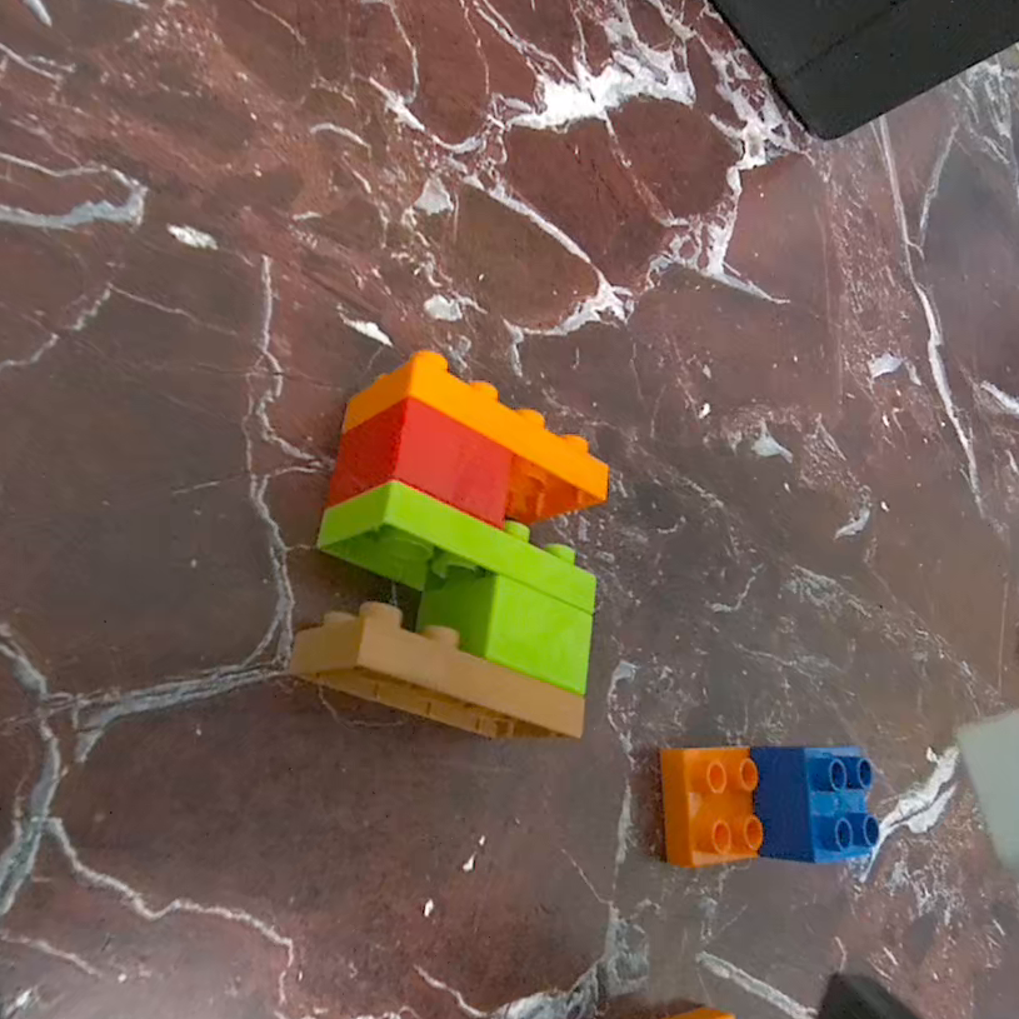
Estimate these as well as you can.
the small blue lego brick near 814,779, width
0.04m wide.

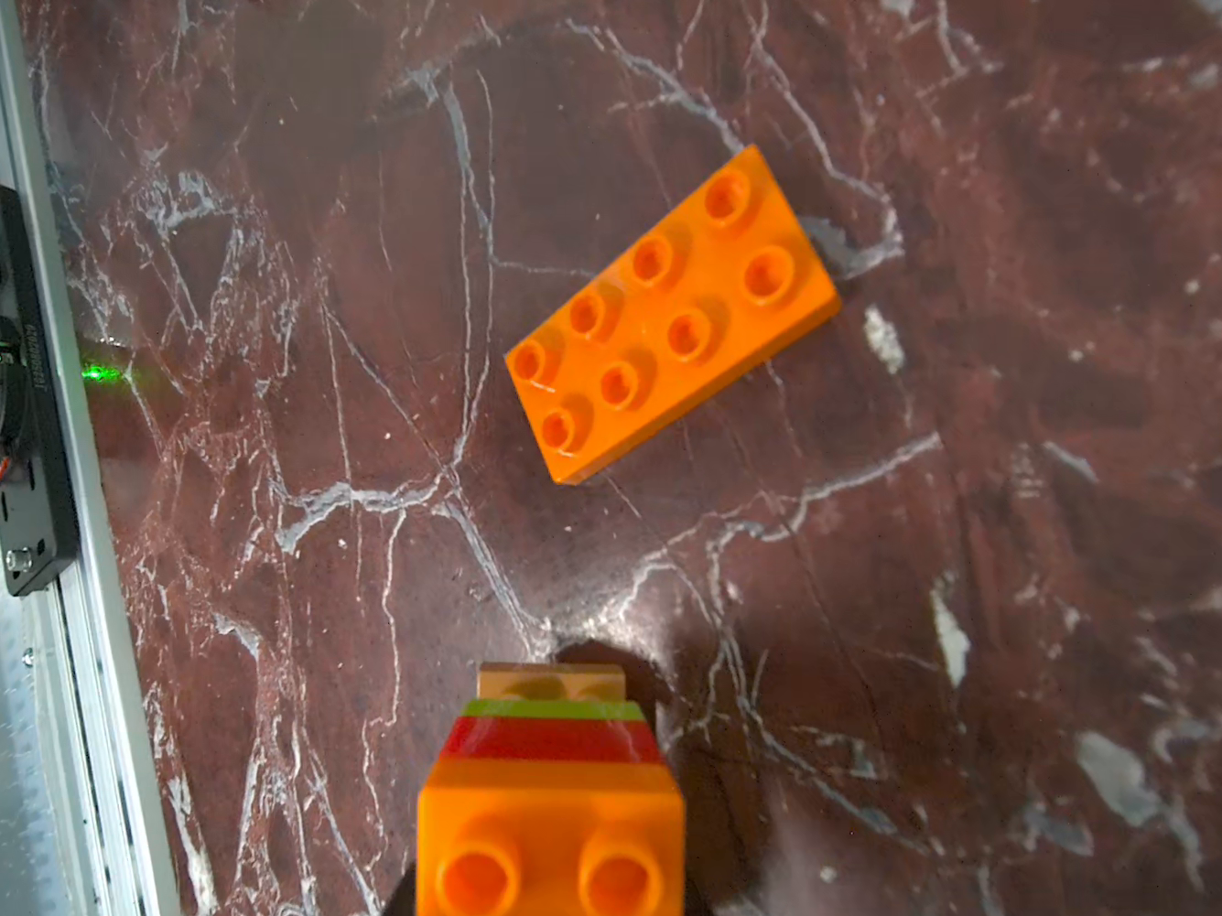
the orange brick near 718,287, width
0.03m wide.

